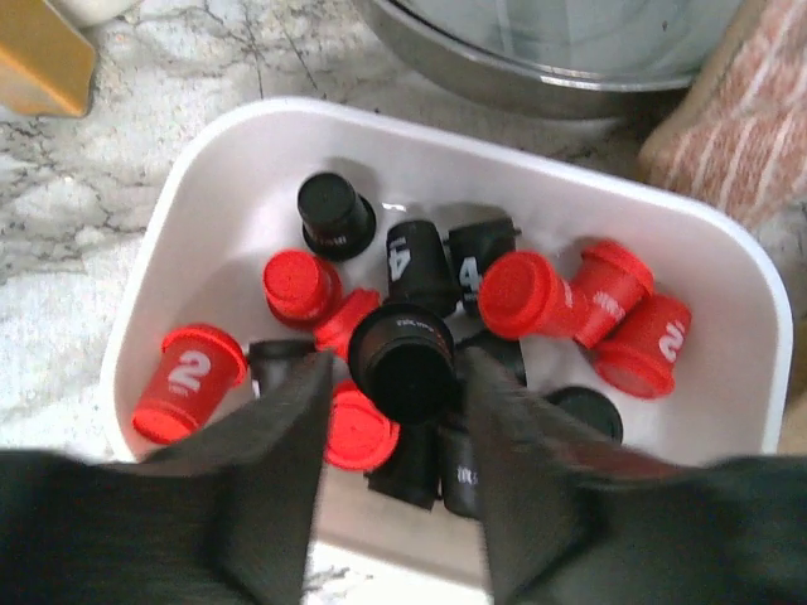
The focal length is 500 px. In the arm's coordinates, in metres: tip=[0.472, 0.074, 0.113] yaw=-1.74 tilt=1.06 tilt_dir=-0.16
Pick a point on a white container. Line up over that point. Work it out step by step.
White container: at (225, 213)
Where the gripper would land: (387, 365)
Offset right in the image ≈ -0.078 m
Offset up in the image ≈ 0.073 m
Image right, in the arm's axes = (cos(yaw), sin(yaw)) = (cos(-1.74), sin(-1.74)) = (-0.168, -0.986)
Image up, in the arm's axes = (-sin(yaw), cos(yaw)) = (0.986, -0.168)
Move = offset right × image right + offset up × image up = -0.078 × (-0.168, -0.986) + 0.073 × (0.986, -0.168) = (0.085, 0.065) m
Target = tip + move = (0.472, 0.074) + (0.085, 0.065) = (0.557, 0.139) m
Distance to move = √(0.085² + 0.065²) = 0.107 m
Already lined up (within 0.02 m)? 0.107 ≥ 0.02, so no
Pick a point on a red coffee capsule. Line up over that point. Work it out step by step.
Red coffee capsule: at (203, 362)
Where the gripper would land: (387, 365)
Offset right in the image ≈ -0.074 m
Offset up in the image ≈ 0.004 m
Image right, in the arm's axes = (cos(yaw), sin(yaw)) = (cos(-1.74), sin(-1.74)) = (-0.168, -0.986)
Image up, in the arm's axes = (-sin(yaw), cos(yaw)) = (0.986, -0.168)
Move = offset right × image right + offset up × image up = -0.074 × (-0.168, -0.986) + 0.004 × (0.986, -0.168) = (0.016, 0.072) m
Target = tip + move = (0.472, 0.074) + (0.016, 0.072) = (0.488, 0.146) m
Distance to move = √(0.016² + 0.072²) = 0.074 m
Already lined up (within 0.02 m)? 0.074 ≥ 0.02, so no
